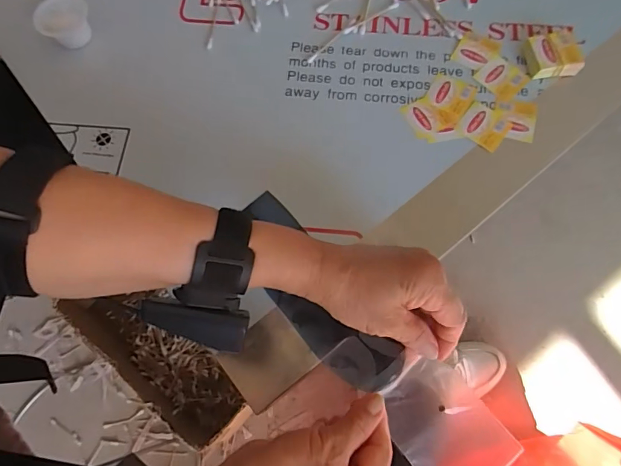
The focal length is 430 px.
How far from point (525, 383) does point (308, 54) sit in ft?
2.248

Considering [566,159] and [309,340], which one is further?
[566,159]

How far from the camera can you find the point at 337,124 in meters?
0.427

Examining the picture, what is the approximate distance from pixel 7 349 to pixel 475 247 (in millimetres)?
885

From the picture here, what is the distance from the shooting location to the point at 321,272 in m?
0.276

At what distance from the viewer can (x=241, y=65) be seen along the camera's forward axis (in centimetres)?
44.0

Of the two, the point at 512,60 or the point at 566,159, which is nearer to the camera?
the point at 512,60

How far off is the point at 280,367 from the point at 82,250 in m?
0.181

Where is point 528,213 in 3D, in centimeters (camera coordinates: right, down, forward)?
(46.6, -4.0, 91.2)

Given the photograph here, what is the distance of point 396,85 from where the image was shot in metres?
0.431

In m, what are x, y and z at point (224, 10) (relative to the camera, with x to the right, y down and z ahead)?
(-0.094, -0.243, 0.466)

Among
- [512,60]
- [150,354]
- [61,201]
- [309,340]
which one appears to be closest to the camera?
[61,201]

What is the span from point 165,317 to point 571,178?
0.884 m

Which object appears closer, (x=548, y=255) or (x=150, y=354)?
(x=150, y=354)

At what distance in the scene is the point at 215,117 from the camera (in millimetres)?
435

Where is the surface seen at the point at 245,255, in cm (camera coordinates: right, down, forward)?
(-4.0, 1.4, 26.2)

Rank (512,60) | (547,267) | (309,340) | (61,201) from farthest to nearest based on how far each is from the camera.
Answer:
(547,267) > (512,60) > (309,340) > (61,201)

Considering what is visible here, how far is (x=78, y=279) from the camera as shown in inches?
9.41

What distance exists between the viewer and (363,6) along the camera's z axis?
459 mm

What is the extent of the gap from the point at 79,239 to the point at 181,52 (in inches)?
11.48

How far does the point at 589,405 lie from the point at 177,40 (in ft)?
2.825

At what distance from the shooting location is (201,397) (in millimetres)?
706

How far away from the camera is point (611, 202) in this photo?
2.795 ft
